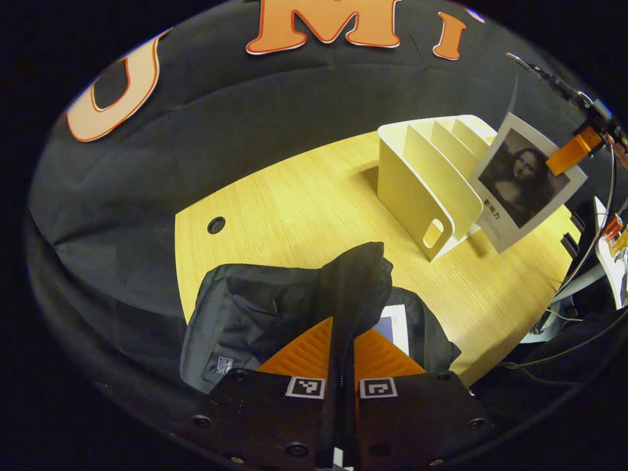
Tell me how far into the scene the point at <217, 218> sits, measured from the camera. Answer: In camera coordinates, the point at <217, 218> has a depth of 52.3 centimeters.
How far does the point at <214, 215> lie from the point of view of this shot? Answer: The z-distance from the camera to the point at <214, 215> is 53.4 centimeters.
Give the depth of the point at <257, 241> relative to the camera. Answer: The point at <257, 241> is at a depth of 46.7 centimeters.
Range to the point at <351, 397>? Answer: The camera sees the point at <351, 397> at a depth of 5.7 centimeters.
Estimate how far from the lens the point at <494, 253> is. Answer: The range from the camera to the point at <494, 253> is 34.5 centimeters.
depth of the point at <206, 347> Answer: In camera coordinates, the point at <206, 347> has a depth of 28.2 centimeters.
